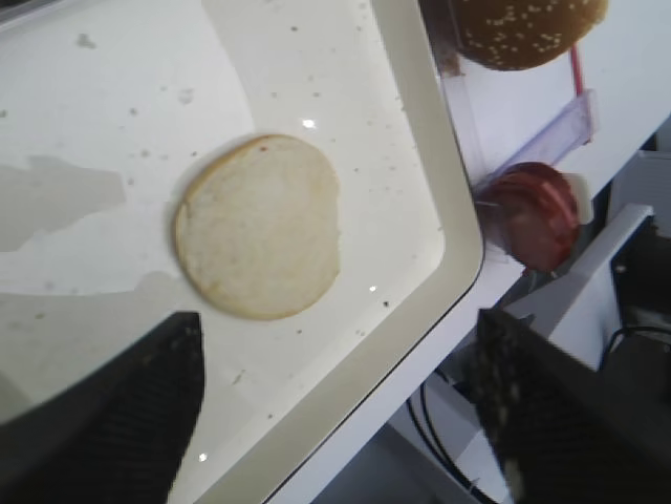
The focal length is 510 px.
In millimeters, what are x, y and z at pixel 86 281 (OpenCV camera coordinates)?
(-99, 21, 204)

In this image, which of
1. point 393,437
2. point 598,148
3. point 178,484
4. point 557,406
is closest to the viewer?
point 557,406

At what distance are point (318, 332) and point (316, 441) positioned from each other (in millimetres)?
56

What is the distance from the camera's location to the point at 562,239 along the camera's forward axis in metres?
0.30

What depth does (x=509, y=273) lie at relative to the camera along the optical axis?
0.40 m

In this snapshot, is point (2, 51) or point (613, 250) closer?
point (2, 51)

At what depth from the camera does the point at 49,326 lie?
19.9cm

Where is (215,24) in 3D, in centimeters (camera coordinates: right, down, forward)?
(-5.1, -8.5, 21.7)

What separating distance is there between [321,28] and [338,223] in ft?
0.32

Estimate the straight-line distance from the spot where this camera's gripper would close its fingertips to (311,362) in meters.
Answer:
0.17

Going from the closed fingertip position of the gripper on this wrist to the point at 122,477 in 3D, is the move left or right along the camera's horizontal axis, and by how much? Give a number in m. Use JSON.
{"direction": "left", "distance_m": 0.034}

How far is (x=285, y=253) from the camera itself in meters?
0.26

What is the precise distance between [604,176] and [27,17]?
0.46 meters

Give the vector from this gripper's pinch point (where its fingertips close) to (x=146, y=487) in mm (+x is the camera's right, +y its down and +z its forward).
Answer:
(-34, 17, -32)

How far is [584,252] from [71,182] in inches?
16.80

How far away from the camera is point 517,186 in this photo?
31.1 cm

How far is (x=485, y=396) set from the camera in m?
0.11

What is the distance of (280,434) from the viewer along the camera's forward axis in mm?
275

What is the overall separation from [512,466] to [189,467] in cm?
19.6

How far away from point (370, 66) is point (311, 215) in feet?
0.28

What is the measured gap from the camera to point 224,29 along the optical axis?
0.22 m

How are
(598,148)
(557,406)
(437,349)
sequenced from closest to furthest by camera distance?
(557,406), (437,349), (598,148)

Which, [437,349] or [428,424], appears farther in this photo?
[428,424]

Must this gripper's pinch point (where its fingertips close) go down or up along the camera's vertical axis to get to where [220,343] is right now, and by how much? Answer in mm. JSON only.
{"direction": "down", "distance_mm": 28}

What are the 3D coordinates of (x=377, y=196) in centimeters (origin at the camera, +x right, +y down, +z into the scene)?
(2.4, -1.8, 29.5)

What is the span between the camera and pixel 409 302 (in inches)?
12.78

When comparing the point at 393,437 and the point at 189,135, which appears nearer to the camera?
the point at 189,135
